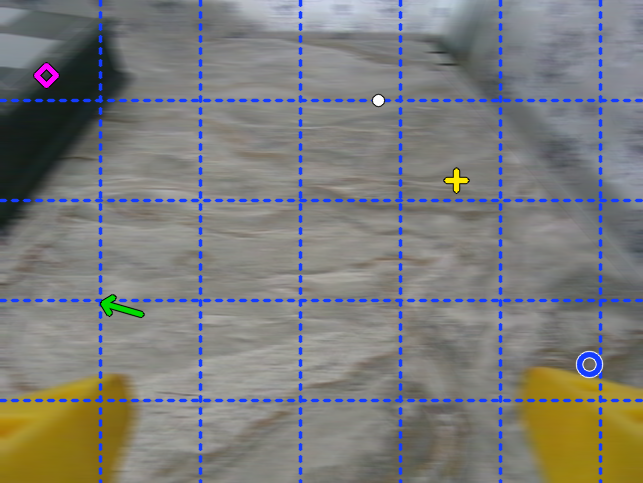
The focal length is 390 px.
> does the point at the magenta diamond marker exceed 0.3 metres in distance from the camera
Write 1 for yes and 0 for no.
0
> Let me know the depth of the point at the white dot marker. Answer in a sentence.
I'd estimate 0.318 metres.
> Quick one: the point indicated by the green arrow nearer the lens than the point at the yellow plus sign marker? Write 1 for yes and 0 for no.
1
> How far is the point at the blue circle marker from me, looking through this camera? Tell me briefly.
Roughly 0.176 metres from the viewpoint.
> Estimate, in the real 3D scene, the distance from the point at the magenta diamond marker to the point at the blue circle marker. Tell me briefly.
Estimated: 0.315 metres.
